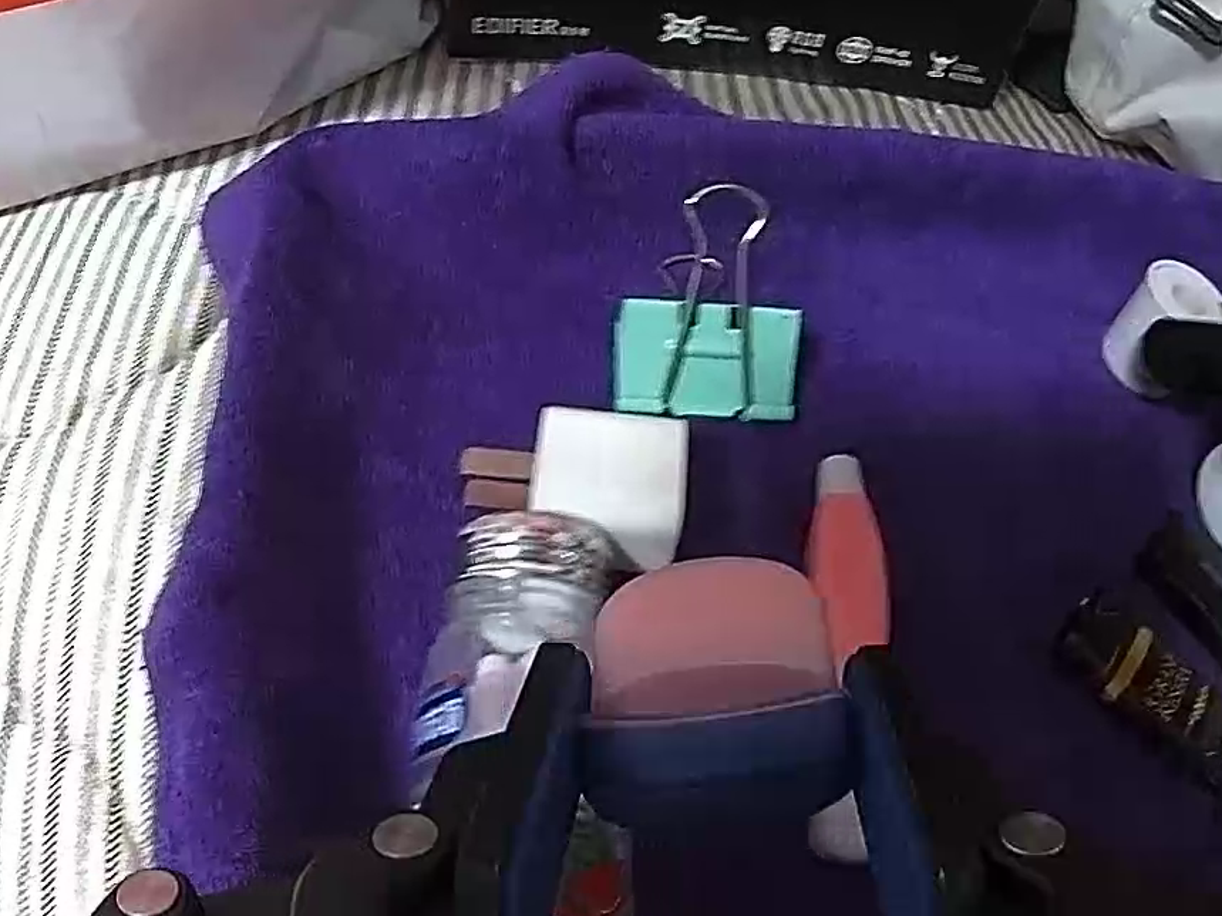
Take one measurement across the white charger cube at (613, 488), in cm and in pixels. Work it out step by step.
Actual span ≈ 2.9 cm
Edges: (529, 478), (684, 498)
Span in pixels = √((684 - 529)² + (498 - 478)²) = 156 px
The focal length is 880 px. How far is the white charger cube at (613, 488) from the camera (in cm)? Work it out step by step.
Distance from the camera = focal length · actual span / span in pixels = 880 · 2.9 / 156 = 16.4 cm
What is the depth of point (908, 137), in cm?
23.0
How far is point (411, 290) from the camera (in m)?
0.200
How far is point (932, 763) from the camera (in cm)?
9.0
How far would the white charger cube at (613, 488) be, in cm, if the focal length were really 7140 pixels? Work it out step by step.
Distance from the camera = focal length · actual span / span in pixels = 7140 · 2.9 / 156 = 132.7 cm
